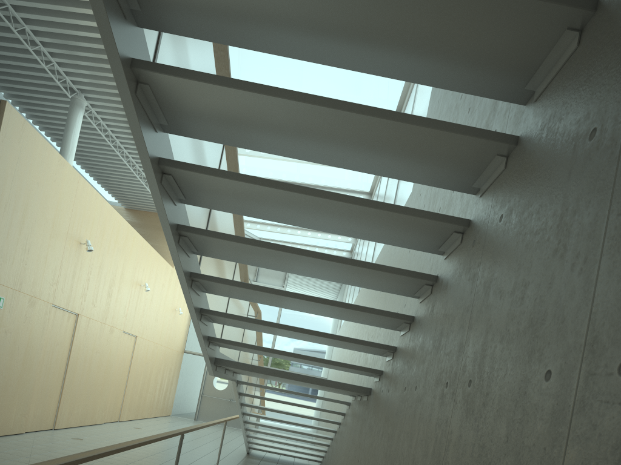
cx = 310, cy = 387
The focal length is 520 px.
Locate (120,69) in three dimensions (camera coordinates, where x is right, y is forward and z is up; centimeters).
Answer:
(-71, 192, 118)

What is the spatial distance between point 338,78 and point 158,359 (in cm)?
878

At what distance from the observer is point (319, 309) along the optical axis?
144 inches

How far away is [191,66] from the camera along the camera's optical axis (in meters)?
2.72

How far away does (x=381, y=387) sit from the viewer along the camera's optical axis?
426 centimetres

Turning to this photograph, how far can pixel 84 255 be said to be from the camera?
28.4 feet

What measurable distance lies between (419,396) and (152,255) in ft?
34.6

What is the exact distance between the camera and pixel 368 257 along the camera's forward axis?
931 cm

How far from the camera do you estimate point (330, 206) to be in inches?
100

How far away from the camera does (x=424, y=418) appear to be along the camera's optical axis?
2603mm

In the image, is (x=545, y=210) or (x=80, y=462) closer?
(x=545, y=210)

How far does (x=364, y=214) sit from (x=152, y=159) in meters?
1.03

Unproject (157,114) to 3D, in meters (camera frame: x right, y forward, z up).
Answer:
(-0.68, 2.28, 1.20)

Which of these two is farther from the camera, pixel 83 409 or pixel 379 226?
pixel 83 409

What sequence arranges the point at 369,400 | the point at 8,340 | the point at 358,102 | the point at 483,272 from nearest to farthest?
the point at 483,272, the point at 369,400, the point at 8,340, the point at 358,102

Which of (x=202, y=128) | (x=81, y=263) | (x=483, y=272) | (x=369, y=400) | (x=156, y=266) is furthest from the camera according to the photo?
(x=156, y=266)

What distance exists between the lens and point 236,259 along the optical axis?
3322 millimetres

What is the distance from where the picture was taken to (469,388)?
6.50ft

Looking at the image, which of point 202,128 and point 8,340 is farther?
point 8,340

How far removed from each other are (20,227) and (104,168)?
4927mm

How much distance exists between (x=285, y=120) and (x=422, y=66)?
571 mm

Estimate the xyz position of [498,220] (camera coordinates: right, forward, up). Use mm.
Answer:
(740, 2026, 655)

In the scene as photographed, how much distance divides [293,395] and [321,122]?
1469cm
